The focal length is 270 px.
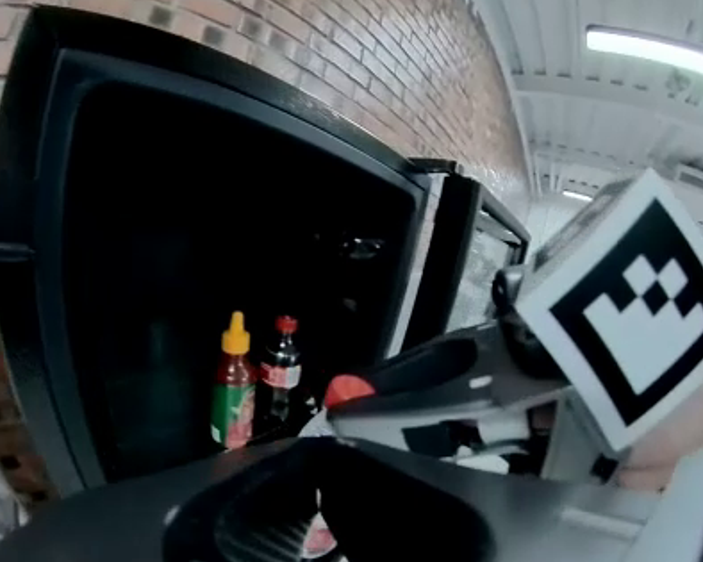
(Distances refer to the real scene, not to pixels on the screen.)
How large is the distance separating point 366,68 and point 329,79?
0.171 metres

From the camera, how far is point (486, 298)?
54.9 cm

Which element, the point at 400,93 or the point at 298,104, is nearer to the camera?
the point at 298,104

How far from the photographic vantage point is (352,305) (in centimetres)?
36.5

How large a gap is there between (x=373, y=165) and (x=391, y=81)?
31.41 inches

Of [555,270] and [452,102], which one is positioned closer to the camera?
[555,270]

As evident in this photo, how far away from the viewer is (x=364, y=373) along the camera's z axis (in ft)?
0.606

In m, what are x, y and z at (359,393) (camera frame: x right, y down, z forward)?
(0.006, 0.069, 0.158)

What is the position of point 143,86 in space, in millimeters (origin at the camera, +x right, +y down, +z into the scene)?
(-91, -94, 90)

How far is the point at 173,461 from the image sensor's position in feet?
1.490

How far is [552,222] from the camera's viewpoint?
4.363 meters

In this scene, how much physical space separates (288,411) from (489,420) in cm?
33.6

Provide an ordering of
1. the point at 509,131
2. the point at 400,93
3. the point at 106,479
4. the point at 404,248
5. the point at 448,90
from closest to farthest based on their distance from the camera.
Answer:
the point at 106,479
the point at 404,248
the point at 400,93
the point at 448,90
the point at 509,131

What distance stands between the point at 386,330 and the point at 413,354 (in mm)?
164

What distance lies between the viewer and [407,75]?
2.802ft

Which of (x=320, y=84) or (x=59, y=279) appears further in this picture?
(x=320, y=84)

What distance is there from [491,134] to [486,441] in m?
2.218

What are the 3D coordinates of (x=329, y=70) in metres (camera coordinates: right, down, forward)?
(-0.040, -0.539, 0.605)

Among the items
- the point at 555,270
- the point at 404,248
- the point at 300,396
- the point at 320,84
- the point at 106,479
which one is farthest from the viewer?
the point at 320,84

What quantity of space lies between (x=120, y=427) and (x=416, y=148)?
4.067ft

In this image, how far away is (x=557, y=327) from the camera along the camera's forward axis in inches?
2.85

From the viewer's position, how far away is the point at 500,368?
10.8cm

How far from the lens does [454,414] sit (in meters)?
0.101
